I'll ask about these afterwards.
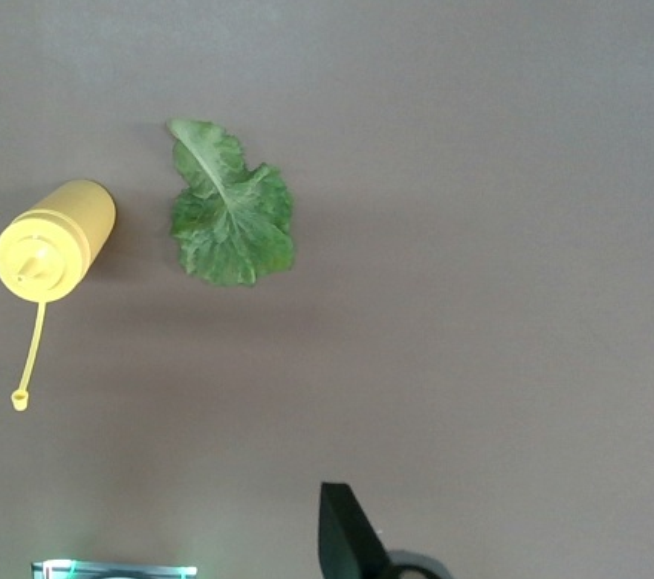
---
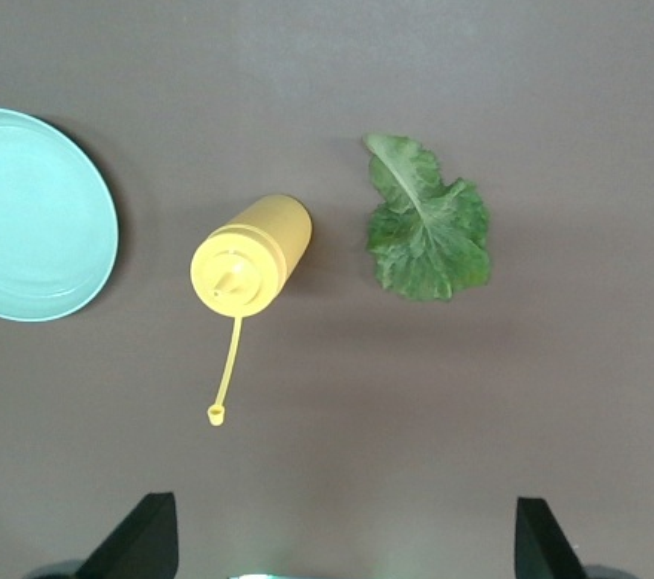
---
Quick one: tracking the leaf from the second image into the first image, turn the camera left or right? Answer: left
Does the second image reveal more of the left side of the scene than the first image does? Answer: yes
